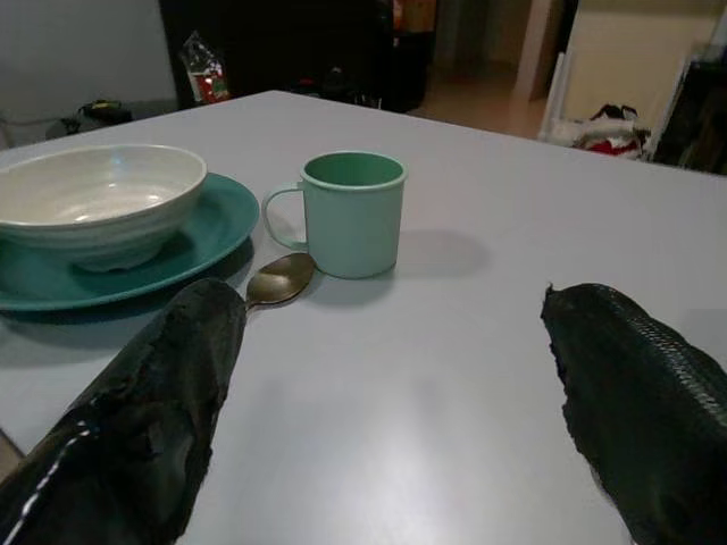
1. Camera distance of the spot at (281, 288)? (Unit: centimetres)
About 33.2cm
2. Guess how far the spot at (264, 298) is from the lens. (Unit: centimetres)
About 32.4cm
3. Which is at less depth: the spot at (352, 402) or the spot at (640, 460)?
The spot at (640, 460)
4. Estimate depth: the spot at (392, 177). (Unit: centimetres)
About 35.9cm
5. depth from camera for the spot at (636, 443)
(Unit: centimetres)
About 7.0cm
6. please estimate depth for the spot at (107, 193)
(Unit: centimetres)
About 38.8cm
